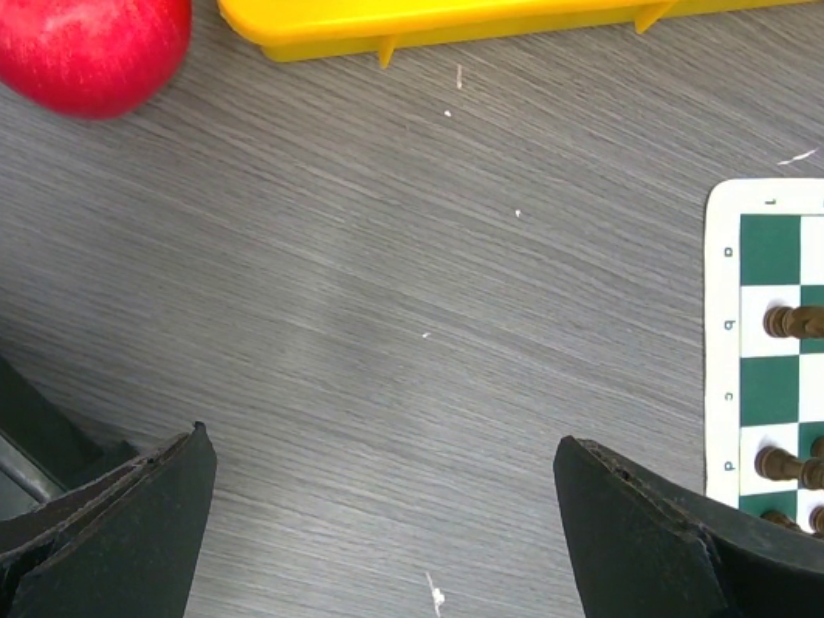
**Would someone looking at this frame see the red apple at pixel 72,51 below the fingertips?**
no

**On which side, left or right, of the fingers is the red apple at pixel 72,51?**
left

